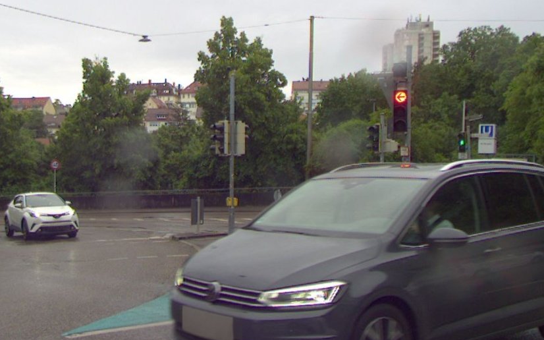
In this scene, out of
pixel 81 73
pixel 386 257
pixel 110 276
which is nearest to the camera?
pixel 386 257

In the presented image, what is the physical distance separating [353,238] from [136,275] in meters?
6.22

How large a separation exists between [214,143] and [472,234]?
1218 centimetres

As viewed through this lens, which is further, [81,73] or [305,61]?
[81,73]

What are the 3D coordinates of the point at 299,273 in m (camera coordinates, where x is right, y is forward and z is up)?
(0.19, 5.03, -0.75)

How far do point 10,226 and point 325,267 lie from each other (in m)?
19.9

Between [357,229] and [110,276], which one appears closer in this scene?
[357,229]

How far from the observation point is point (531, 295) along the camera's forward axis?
6233 mm

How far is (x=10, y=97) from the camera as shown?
44903mm

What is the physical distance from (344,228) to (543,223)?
195cm

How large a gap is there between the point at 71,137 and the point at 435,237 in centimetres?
3621

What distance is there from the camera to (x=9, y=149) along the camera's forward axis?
4214cm

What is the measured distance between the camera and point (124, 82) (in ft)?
135

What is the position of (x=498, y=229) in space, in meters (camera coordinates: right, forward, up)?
(1.70, 5.49, -0.45)

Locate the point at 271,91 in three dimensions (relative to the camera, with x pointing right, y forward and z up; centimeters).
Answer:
(-16, 3581, 410)

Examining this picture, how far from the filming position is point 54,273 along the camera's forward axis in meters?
11.0

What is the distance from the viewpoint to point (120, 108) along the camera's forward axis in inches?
1569

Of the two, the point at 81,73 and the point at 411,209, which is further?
the point at 81,73

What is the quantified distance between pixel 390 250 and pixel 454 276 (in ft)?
1.79

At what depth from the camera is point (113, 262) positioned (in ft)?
40.4

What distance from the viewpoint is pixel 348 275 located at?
486 centimetres

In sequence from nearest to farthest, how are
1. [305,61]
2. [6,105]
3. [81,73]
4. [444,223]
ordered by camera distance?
[444,223]
[305,61]
[81,73]
[6,105]

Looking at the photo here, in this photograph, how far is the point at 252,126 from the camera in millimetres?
35244
